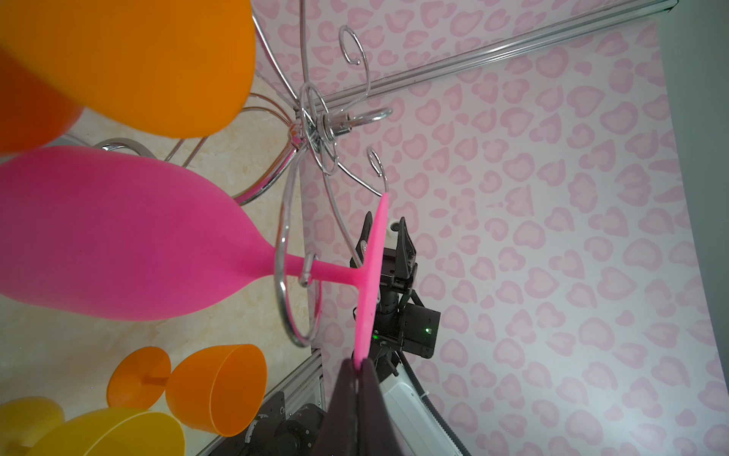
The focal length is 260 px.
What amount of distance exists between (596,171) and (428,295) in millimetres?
503

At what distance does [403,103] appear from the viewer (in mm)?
770

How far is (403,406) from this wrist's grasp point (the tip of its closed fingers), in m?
0.369

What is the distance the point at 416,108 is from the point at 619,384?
0.814m

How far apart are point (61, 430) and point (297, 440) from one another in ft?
1.068

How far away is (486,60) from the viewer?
685 millimetres

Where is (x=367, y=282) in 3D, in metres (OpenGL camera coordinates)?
(0.005, -0.020, -0.100)

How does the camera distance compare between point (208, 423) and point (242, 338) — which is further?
point (242, 338)

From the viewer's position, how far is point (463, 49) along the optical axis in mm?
679

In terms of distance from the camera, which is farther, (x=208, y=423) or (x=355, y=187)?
(x=355, y=187)

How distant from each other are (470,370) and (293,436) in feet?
1.600

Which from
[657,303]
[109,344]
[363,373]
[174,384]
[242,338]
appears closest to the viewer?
[363,373]

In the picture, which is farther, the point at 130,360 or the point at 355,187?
the point at 355,187

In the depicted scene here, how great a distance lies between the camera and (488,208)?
693 mm

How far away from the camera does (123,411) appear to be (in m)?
0.194

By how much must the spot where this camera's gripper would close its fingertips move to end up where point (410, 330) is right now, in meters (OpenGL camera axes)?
(0.092, -0.107, -0.327)

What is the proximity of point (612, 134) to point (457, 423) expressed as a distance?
78.3cm

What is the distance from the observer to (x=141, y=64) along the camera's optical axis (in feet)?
0.199

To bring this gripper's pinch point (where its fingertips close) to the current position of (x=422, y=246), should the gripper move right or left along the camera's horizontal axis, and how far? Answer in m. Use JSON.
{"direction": "right", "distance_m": 0.196}

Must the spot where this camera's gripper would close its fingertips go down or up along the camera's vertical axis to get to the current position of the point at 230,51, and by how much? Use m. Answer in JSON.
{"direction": "up", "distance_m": 0.104}

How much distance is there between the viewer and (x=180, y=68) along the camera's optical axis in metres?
0.069

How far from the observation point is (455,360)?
0.696m

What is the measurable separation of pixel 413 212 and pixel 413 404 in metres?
0.474

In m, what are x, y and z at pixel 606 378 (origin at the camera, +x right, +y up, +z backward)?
(0.590, -0.328, -0.596)

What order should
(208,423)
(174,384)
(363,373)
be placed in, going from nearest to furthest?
(363,373)
(208,423)
(174,384)

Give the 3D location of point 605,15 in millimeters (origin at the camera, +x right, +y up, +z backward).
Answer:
(588, 467, -599)

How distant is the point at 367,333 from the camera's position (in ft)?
0.315
